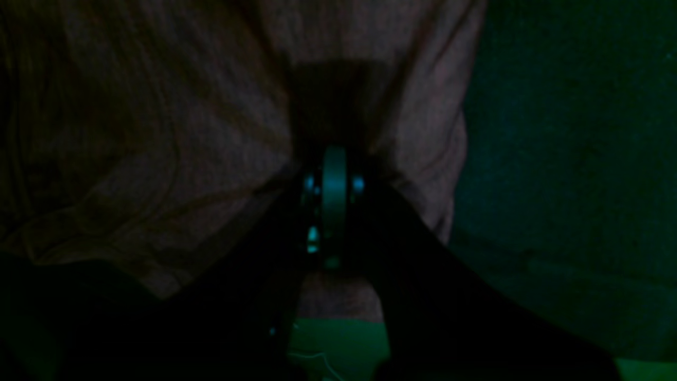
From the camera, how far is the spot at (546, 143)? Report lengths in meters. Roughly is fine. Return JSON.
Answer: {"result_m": 0.11}
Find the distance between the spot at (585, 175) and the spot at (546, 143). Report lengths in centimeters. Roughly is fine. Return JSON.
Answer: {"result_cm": 2}
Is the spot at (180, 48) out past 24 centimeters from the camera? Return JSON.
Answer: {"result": false}
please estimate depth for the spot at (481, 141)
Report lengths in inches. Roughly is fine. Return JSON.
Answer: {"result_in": 4}
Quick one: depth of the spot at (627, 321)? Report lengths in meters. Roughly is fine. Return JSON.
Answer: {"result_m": 0.14}
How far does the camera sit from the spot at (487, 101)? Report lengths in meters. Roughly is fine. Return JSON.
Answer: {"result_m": 0.10}
